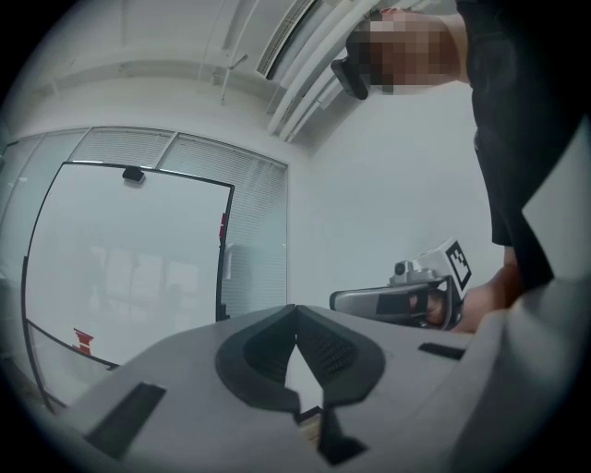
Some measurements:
Estimate depth: point (339, 342). (Unit: m) Answer: 0.059 metres.
Between point (249, 148) and point (376, 256), how far is it in m? Answer: 1.316 metres.
Assess if point (247, 179) is at a larger distance from the camera than point (376, 256). Answer yes or no. Answer: Yes.
what's the real distance point (284, 115) to point (215, 206)
(Unit: m) Answer: 1.396 metres.
